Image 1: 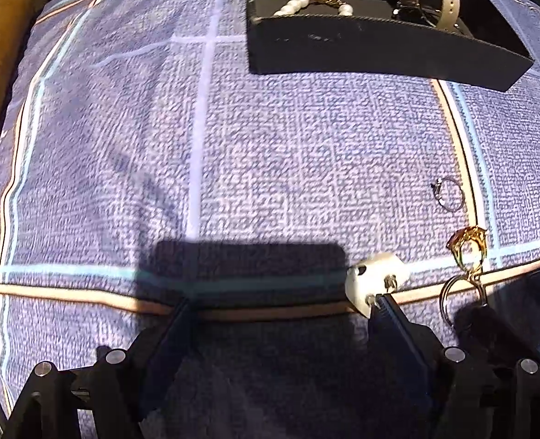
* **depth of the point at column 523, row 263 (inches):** 4.6
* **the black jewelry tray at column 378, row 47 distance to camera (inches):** 5.1
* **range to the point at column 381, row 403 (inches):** 4.0
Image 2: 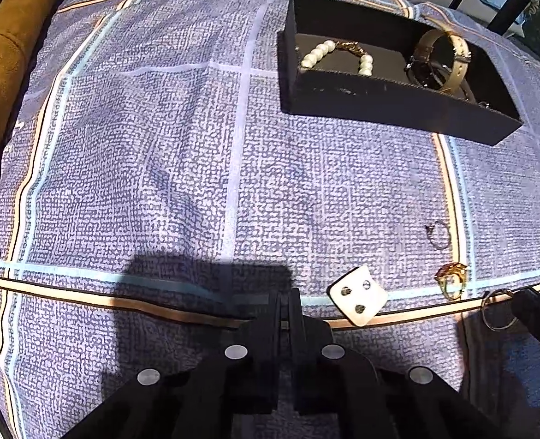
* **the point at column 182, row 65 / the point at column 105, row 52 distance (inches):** 3.4
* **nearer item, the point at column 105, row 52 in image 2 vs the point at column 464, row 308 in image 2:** point at column 464, row 308 in image 2
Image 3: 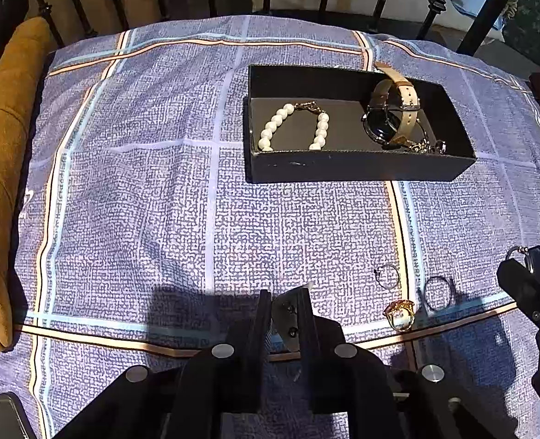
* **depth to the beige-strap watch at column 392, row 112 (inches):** 10.3
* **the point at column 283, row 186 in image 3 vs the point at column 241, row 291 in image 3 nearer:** point at column 241, row 291 in image 3
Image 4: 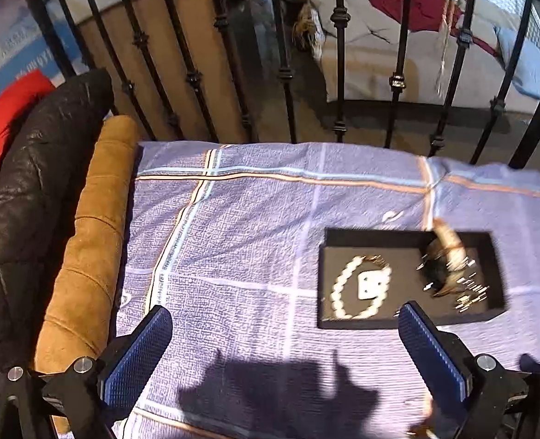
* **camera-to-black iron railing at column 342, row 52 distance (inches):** 17.7
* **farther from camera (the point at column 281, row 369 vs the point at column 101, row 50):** point at column 101, row 50
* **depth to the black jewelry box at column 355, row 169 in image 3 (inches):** 8.3
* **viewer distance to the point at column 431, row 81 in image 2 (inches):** 7.7
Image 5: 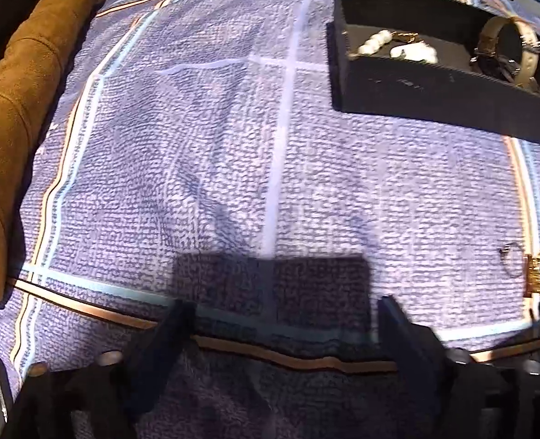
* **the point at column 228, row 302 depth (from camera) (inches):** 4.7
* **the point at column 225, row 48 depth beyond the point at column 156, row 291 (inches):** 1.9
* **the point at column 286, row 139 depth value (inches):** 5.5
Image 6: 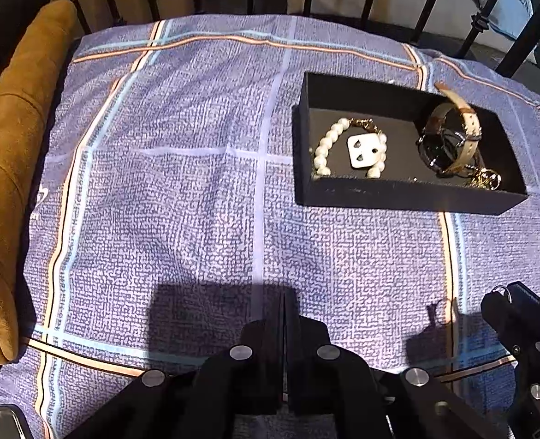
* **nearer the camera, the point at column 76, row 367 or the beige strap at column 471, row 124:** point at column 76, row 367
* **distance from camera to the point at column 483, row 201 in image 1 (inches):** 5.0
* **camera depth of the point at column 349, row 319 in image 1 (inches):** 4.5
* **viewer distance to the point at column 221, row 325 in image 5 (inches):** 4.5
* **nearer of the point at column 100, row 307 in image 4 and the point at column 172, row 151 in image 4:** point at column 100, row 307 in image 4
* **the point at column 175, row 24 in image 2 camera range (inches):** 7.8
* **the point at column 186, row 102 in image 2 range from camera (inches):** 6.7
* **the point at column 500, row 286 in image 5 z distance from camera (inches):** 4.2
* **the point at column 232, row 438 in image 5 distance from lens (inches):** 3.7
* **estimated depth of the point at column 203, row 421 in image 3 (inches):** 1.9
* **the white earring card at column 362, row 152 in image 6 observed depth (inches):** 8.3
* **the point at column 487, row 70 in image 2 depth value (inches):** 7.2
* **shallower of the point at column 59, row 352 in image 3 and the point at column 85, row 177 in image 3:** point at column 59, row 352 in image 3
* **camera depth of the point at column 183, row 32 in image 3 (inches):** 11.2
